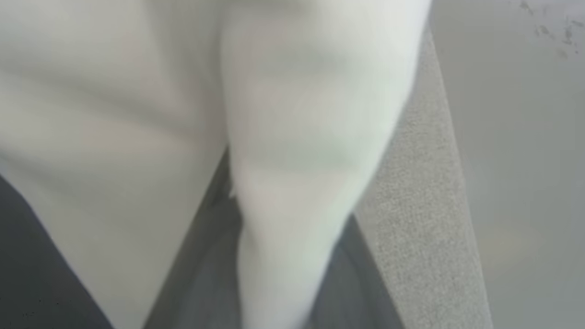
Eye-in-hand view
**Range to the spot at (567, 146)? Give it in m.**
0.800 m.

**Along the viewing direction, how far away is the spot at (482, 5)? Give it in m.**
0.777 m.

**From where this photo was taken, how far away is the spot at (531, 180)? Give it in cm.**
77.7 cm.

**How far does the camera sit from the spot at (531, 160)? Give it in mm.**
772 mm.

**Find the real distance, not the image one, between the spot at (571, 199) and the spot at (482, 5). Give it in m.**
0.361 m.

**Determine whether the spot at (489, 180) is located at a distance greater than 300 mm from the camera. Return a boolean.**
True

